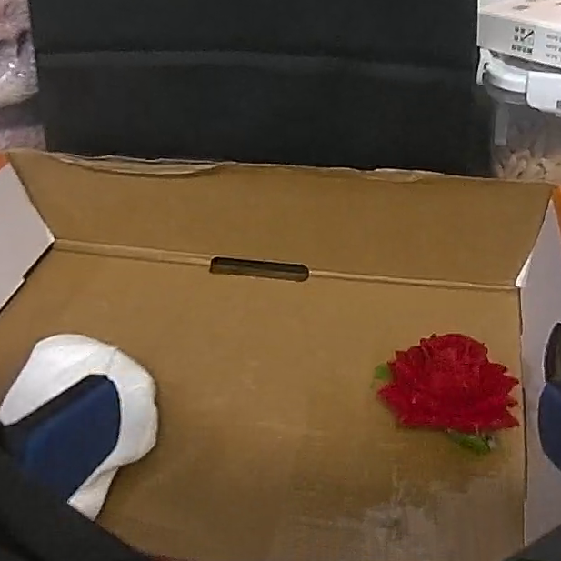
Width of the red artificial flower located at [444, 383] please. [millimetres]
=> About 57 millimetres
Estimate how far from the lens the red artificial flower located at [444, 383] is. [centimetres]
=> About 26.9 centimetres
